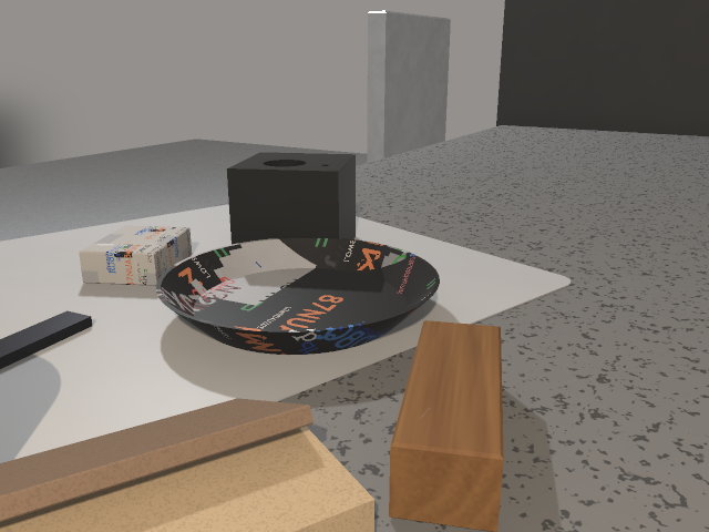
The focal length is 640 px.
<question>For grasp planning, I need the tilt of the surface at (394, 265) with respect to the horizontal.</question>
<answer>around 46°</answer>
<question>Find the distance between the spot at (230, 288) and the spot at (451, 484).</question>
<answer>around 9.1 in</answer>
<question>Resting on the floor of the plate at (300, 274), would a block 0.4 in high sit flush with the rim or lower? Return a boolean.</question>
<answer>true</answer>
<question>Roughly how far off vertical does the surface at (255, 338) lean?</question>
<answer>around 44°</answer>
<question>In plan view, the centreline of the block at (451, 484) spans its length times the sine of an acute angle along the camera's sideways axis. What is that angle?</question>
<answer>around 12°</answer>
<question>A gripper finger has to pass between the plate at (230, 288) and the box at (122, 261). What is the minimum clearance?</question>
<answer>around 1.0 in</answer>
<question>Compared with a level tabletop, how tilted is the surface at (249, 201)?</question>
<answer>around 90°</answer>
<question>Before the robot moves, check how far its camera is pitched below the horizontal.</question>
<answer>around 18°</answer>
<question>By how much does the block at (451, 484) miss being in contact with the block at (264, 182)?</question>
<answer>around 6.6 in</answer>
